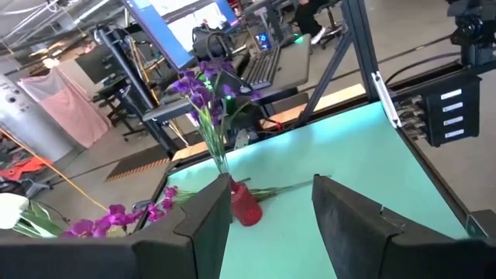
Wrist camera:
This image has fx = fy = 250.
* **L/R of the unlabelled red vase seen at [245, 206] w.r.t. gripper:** Left
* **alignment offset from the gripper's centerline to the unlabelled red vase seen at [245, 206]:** Left: 22 millimeters; down: 257 millimeters
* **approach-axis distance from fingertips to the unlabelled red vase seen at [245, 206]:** 360 millimeters
